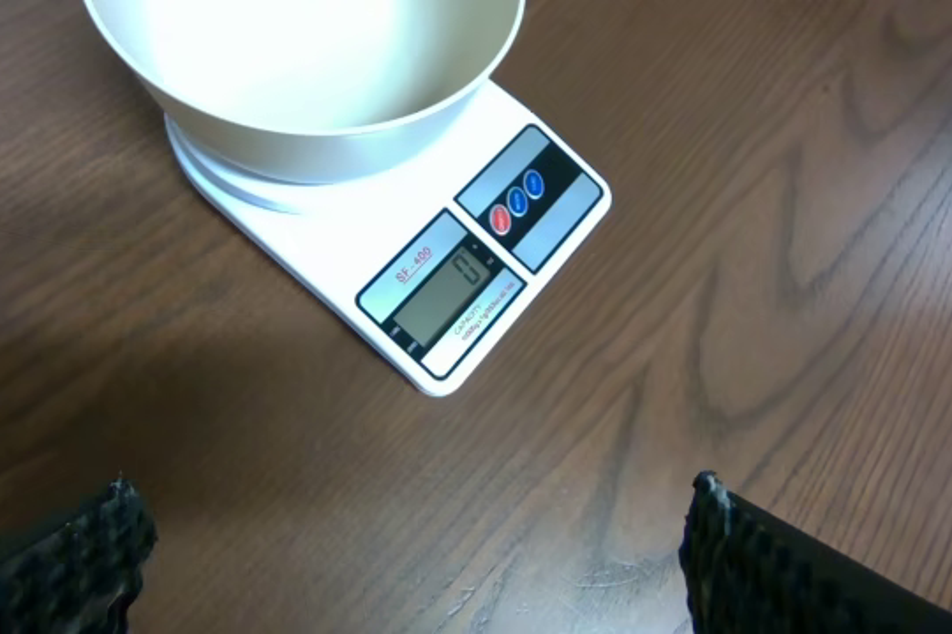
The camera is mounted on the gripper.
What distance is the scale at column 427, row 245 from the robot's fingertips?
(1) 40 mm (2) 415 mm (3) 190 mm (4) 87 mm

3

